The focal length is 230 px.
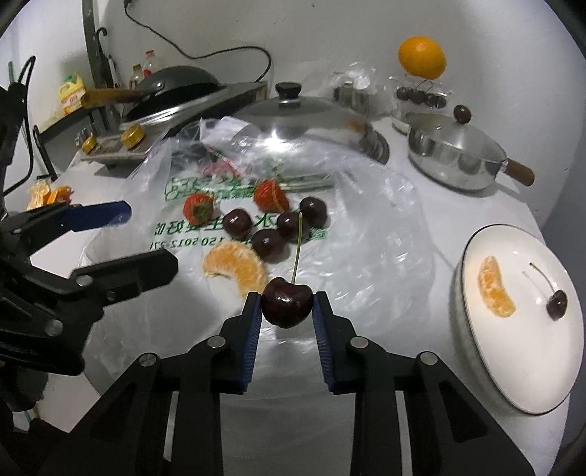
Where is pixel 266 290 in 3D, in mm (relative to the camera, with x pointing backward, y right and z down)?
(-119, -14, 28)

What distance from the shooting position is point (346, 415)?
10.7cm

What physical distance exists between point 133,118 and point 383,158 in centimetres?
50.2

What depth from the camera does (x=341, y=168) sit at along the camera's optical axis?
19.8 centimetres

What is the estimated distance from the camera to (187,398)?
4.8cm

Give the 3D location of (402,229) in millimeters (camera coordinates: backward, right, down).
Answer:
(-151, 77, -6)

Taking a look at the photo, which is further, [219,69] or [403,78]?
[219,69]

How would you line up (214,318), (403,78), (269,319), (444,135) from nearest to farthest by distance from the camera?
(269,319) < (214,318) < (444,135) < (403,78)

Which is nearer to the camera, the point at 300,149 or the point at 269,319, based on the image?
the point at 269,319

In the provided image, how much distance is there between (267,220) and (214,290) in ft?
0.299

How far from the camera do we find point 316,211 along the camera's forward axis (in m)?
0.210

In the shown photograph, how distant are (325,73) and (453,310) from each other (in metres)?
0.589

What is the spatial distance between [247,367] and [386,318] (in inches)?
3.59

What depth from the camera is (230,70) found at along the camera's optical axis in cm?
55.5

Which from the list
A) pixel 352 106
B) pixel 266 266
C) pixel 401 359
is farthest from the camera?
pixel 352 106

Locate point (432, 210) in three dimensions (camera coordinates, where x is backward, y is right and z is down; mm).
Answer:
(-233, 161, -32)

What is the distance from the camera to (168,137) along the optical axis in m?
0.285

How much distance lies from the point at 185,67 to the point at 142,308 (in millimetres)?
588

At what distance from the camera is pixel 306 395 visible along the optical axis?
0.390 feet

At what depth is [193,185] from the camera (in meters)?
0.261

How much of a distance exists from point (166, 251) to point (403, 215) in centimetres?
15.8

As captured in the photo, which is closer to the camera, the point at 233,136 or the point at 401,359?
the point at 401,359

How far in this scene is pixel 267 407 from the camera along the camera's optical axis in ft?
0.372
